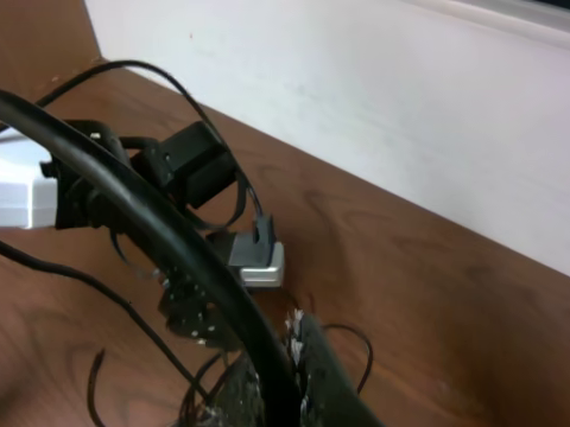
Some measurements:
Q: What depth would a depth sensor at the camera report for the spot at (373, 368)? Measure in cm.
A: 57
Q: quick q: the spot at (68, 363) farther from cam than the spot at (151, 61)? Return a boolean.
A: False
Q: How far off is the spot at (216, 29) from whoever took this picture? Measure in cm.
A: 77
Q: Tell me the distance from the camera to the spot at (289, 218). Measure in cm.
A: 74
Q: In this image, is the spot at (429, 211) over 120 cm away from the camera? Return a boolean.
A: False
